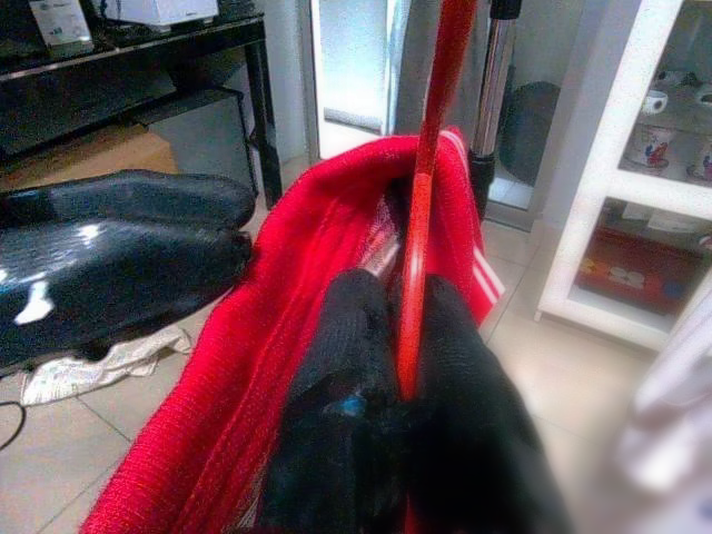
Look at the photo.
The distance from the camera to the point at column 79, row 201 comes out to 0.116 m.
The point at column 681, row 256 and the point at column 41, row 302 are 1.192 m apart.
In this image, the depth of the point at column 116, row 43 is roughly 1.041 m.
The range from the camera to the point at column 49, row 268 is 0.089 m.
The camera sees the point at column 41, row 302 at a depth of 0.089 m.
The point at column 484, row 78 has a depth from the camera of 0.414 m.
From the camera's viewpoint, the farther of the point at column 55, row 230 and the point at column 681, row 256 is the point at column 681, row 256.
